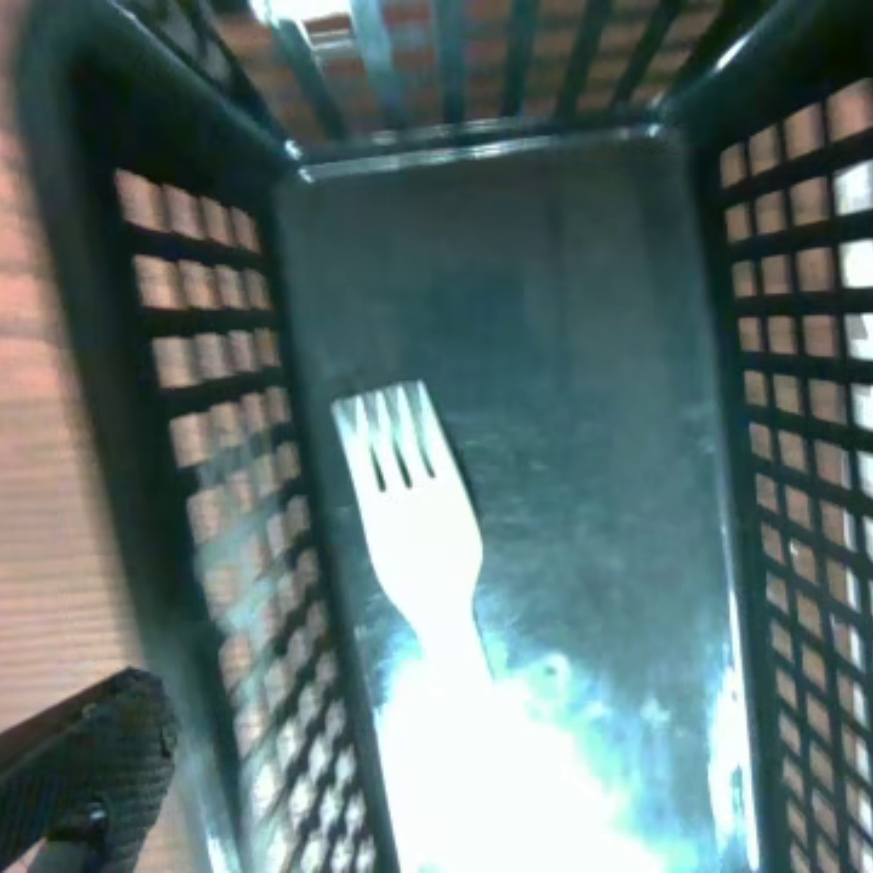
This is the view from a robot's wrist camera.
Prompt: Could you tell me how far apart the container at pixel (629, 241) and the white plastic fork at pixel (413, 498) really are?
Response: ~3.3 inches.

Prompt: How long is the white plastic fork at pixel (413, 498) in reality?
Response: ~3.1 inches.

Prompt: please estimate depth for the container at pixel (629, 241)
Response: ~7.6 inches.

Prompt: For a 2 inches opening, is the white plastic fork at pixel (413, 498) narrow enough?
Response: Yes.

